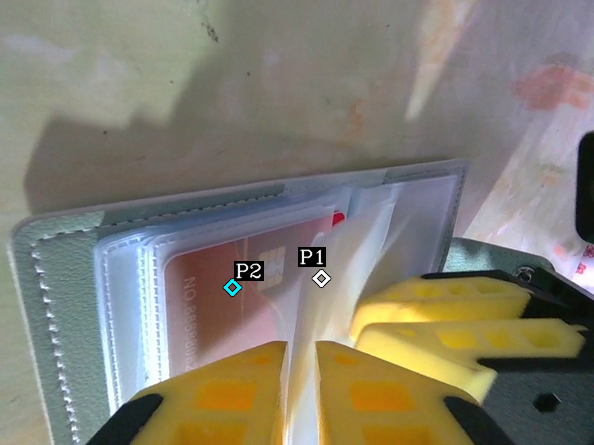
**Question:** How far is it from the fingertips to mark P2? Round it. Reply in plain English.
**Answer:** That's about 1 inch.

